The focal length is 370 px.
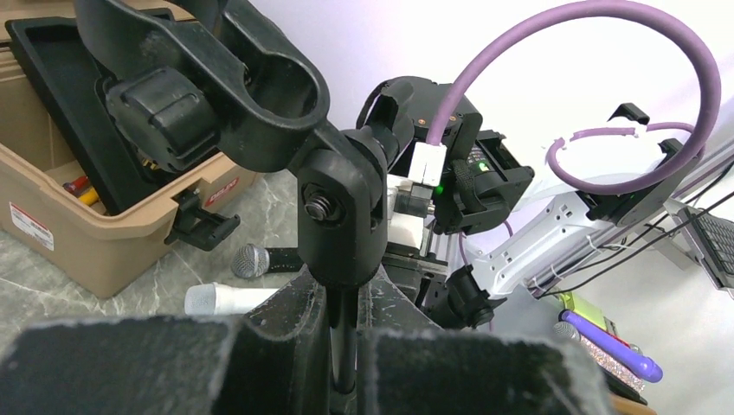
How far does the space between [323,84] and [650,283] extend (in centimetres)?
117.9

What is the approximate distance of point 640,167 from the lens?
364 millimetres

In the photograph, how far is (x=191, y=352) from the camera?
33mm

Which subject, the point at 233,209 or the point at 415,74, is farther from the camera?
the point at 415,74

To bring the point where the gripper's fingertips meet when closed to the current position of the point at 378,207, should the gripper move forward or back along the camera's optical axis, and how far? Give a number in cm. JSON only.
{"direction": "back", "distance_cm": 6.2}

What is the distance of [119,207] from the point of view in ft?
1.476

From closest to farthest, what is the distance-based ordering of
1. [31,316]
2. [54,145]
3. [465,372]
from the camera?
1. [465,372]
2. [31,316]
3. [54,145]

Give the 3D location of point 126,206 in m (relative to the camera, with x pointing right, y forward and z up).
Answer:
(-0.314, 0.487, 0.005)

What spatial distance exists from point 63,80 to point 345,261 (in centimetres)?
49.7

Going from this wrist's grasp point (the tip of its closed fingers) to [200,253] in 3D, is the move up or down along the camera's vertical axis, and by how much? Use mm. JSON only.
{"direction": "down", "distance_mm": 47}

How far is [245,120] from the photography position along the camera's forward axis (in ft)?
0.228

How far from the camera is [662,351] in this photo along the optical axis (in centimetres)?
107.5

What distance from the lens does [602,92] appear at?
2.135ft

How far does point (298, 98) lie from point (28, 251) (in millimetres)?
536

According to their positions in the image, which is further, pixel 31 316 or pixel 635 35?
pixel 635 35

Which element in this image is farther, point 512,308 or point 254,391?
point 512,308

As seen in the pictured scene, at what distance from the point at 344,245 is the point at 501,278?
51.8 centimetres

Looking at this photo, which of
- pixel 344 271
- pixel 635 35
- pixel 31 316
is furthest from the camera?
pixel 635 35

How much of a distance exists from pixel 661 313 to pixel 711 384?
0.349 meters

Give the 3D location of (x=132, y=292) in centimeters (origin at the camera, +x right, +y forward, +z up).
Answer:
(-29.5, 46.9, -10.5)

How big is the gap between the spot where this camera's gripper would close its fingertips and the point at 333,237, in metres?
0.064

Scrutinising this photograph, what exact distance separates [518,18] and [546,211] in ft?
1.134

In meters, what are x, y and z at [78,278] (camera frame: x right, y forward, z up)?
(-0.335, 0.430, -0.080)

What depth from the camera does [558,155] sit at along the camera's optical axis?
34.9cm

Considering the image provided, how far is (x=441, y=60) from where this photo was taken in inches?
27.30

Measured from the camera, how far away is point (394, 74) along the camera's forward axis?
732 mm

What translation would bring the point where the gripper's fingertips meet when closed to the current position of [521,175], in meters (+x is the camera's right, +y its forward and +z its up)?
(0.136, 0.161, 0.046)
